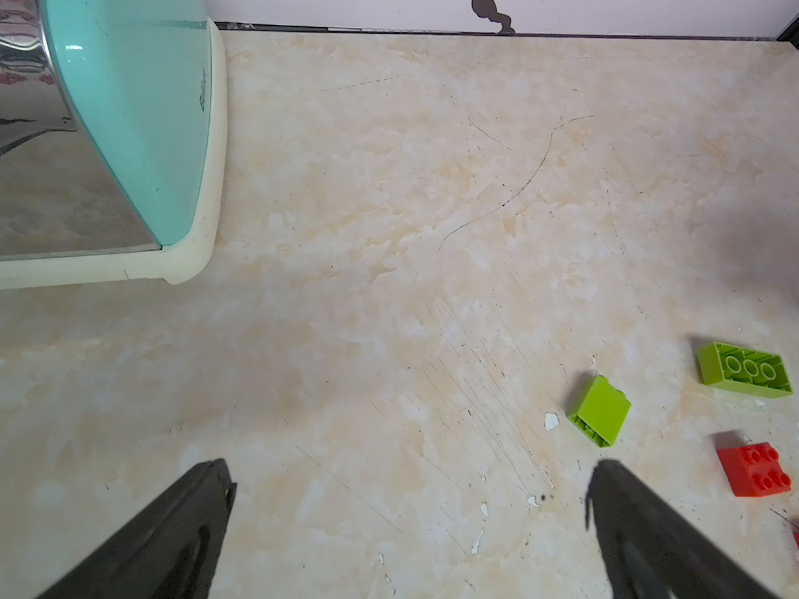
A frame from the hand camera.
<question>If the image is cropped to the columns between its right edge and the lime green brick near <745, 371>'s center, is the narrow lime-green brick near <602, 410>'s center inside the crop?
(A) yes (B) no</question>
<answer>B</answer>
<question>Which way must the camera pan, left or right, for the lime green brick near <745, 371> to leave the frame without ever passing the middle?
(A) left (B) right</question>
<answer>A</answer>
